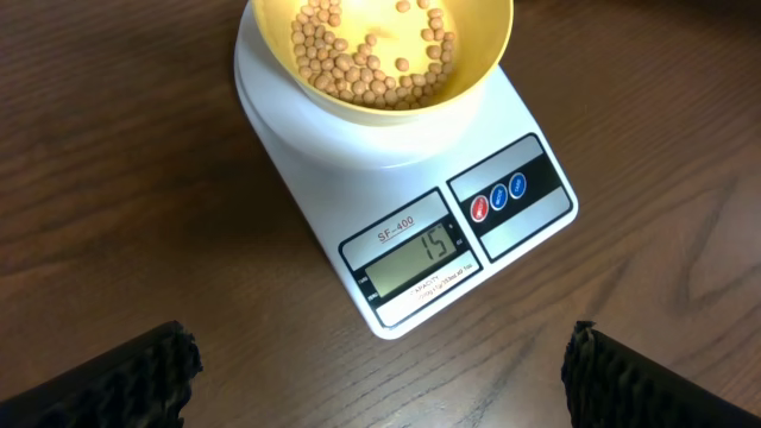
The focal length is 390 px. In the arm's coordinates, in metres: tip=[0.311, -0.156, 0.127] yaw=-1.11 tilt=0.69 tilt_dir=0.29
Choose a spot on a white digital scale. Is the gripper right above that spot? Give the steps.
White digital scale: at (426, 212)
Going straight down, the gripper lands at: (349, 321)
Error right in the picture ≈ 0.041 m
Error up in the picture ≈ 0.062 m
Picture right, in the arm's axes = (cos(yaw), sin(yaw)) = (cos(-1.11), sin(-1.11)) = (0.445, -0.896)
Picture up, in the arm's axes = (-sin(yaw), cos(yaw)) = (0.896, 0.445)
Move = error right · picture right + error up · picture up = 0.041 · (0.445, -0.896) + 0.062 · (0.896, 0.445) = (0.074, -0.009) m
New position = tip + move = (0.311, -0.156) + (0.074, -0.009) = (0.385, -0.165) m
Length of the move = √(0.074² + (-0.009)²) = 0.075 m
Lined up (within 0.02 m)? 0.075 ≥ 0.02, so no
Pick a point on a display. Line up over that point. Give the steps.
Display: at (421, 253)
Going straight down, the gripper lands at: (349, 321)
Error right in the picture ≈ 0.038 m
Error up in the picture ≈ 0.039 m
Picture right, in the arm's axes = (cos(yaw), sin(yaw)) = (cos(-1.11), sin(-1.11)) = (0.445, -0.896)
Picture up, in the arm's axes = (-sin(yaw), cos(yaw)) = (0.896, 0.445)
Move = error right · picture right + error up · picture up = 0.038 · (0.445, -0.896) + 0.039 · (0.896, 0.445) = (0.052, -0.017) m
New position = tip + move = (0.311, -0.156) + (0.052, -0.017) = (0.363, -0.173) m
Length of the move = √(0.052² + (-0.017)²) = 0.055 m
Lined up to begin with (within 0.02 m)? 0.055 ≥ 0.02, so no
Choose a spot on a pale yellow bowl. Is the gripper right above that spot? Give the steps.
Pale yellow bowl: at (482, 48)
Going straight down, the gripper lands at: (349, 321)
Error right in the picture ≈ 0.059 m
Error up in the picture ≈ 0.136 m
Picture right, in the arm's axes = (cos(yaw), sin(yaw)) = (cos(-1.11), sin(-1.11)) = (0.445, -0.896)
Picture up, in the arm's axes = (-sin(yaw), cos(yaw)) = (0.896, 0.445)
Move = error right · picture right + error up · picture up = 0.059 · (0.445, -0.896) + 0.136 · (0.896, 0.445) = (0.148, 0.008) m
New position = tip + move = (0.311, -0.156) + (0.148, 0.008) = (0.459, -0.148) m
Length of the move = √(0.148² + 0.008²) = 0.148 m
Lined up (within 0.02 m)? 0.148 ≥ 0.02, so no
